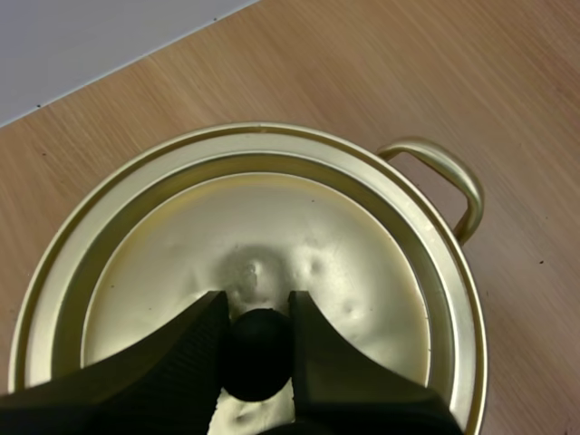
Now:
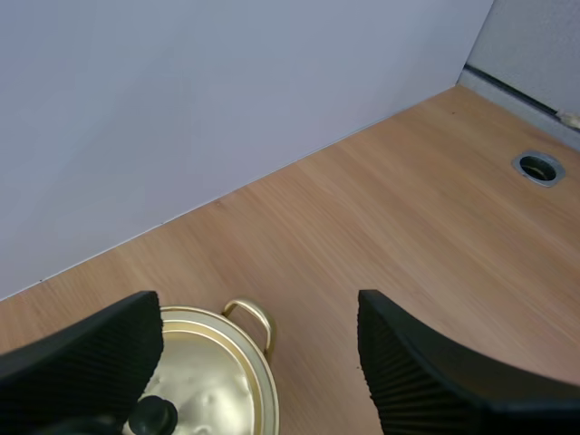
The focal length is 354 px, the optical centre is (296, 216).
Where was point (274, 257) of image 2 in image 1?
[402, 82]
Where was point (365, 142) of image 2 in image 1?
out of view
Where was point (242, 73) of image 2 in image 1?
out of view
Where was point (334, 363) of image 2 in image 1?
[505, 253]
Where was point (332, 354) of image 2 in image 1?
[500, 239]
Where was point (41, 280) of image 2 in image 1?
[38, 105]
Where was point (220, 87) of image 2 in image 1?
out of view
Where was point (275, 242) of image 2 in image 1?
[402, 57]
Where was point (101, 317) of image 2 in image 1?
on the gripper
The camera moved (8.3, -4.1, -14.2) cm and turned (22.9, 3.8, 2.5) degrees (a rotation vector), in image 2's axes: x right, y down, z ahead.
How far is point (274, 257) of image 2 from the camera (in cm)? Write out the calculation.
In image 1: (402, 82)
Lens distortion: small
Corrected for the turn = (402, 82) rotated by (-22.9, -3.8, -2.5) degrees = (368, 227)
Disparity in x = 368 − 274 = 94 px
Pixels from centre = 368 − 296 = 72 px
Depth = (focal length × move right − pixels from centre × move ahead) ÷ disparity = (354 × 8.3 − 72 × (-14.2)) ÷ 94 = (2938.2 − (-1022.4)) ÷ 94 = 3960.6 ÷ 94 = 42.1 cm
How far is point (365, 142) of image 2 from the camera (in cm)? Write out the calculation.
In image 1: out of view, so can't triangulate
Estimated depth ≈ 56.1 cm
